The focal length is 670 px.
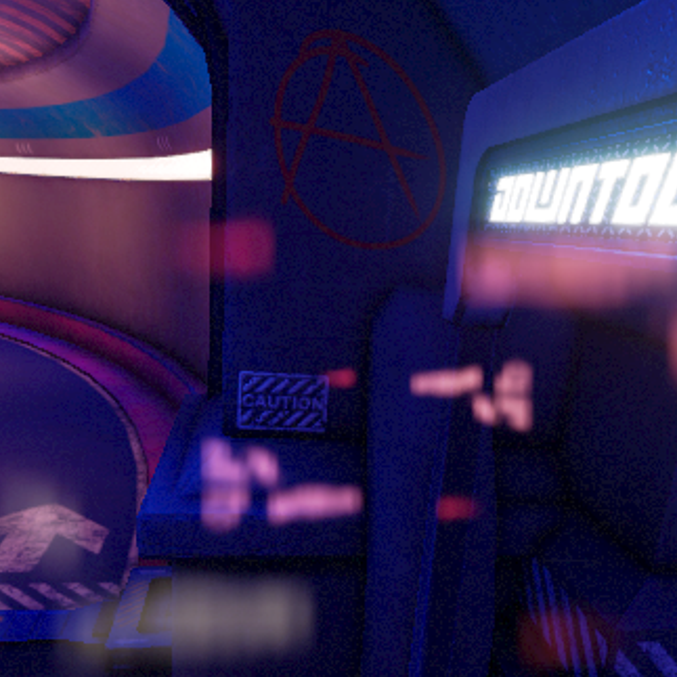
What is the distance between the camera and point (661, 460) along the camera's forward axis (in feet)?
17.6

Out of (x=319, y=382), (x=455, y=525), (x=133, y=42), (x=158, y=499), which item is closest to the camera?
(x=455, y=525)

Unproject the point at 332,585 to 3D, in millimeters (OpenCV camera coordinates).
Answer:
(-51, 2643, 6804)

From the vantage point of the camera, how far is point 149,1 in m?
14.2

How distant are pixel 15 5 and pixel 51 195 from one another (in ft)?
47.5

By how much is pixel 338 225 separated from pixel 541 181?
4.36m

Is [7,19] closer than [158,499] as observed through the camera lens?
No

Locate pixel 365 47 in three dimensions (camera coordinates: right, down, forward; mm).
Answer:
(284, -2530, 6440)

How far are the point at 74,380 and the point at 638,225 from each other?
28.1 meters

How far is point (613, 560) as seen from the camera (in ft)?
18.8

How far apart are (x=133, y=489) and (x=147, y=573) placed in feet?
17.1

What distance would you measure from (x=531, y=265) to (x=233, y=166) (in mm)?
3060

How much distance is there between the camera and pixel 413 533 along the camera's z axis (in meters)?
5.74

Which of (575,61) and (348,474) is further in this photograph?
(348,474)

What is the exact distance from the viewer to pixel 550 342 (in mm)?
7093

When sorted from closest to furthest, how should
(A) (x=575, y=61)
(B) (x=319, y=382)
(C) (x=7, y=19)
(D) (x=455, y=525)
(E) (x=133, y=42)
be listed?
(A) (x=575, y=61)
(D) (x=455, y=525)
(B) (x=319, y=382)
(E) (x=133, y=42)
(C) (x=7, y=19)

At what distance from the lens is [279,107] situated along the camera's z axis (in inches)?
254

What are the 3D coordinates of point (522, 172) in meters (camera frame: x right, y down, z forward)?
(0.70, -0.60, 2.57)

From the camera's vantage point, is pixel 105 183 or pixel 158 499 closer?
pixel 158 499

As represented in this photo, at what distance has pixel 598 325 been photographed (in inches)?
264

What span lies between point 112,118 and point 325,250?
76.9ft

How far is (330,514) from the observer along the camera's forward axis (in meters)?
6.40

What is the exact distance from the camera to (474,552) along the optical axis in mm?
5786
